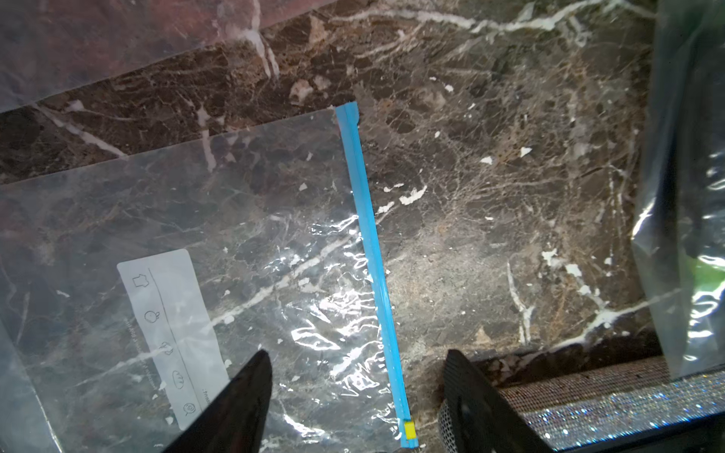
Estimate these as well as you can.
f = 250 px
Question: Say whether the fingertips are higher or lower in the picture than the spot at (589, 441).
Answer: The fingertips are higher in the picture.

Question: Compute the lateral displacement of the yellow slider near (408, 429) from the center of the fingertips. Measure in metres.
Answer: For the yellow slider near (408, 429): 0.046m to the right.

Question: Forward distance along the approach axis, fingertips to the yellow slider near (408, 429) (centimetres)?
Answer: Approx. 5.7cm.

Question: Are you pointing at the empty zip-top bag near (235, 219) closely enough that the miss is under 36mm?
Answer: No.

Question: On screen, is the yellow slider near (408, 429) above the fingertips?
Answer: No.

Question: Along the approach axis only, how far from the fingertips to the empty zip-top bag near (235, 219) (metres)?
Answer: Roughly 0.100m ahead of the tips.

